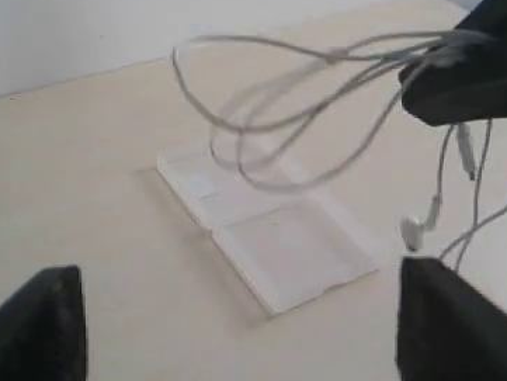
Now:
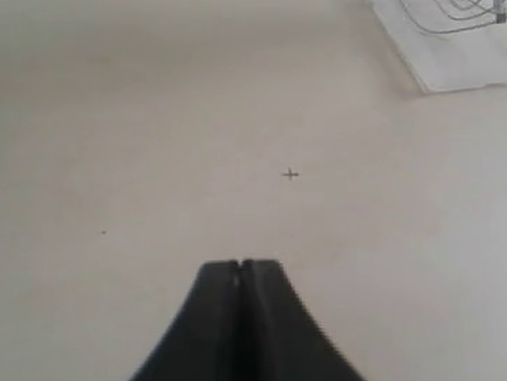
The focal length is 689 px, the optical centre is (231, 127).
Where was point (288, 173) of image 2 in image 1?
out of view
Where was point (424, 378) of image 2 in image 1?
out of view
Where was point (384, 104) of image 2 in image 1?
[234, 339]
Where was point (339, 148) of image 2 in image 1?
out of view
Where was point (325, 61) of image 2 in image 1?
[173, 307]
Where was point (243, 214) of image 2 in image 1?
out of view
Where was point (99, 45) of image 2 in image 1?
out of view
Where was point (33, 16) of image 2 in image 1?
out of view
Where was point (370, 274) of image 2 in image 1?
out of view
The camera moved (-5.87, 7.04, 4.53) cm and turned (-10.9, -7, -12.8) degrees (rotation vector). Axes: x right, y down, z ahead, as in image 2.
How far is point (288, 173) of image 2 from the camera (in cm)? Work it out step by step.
In image 1: out of view, so can't triangulate
Depth ~ 38.5 cm
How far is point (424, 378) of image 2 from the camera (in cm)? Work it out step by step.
In image 1: out of view, so can't triangulate
Depth ~ 32.2 cm
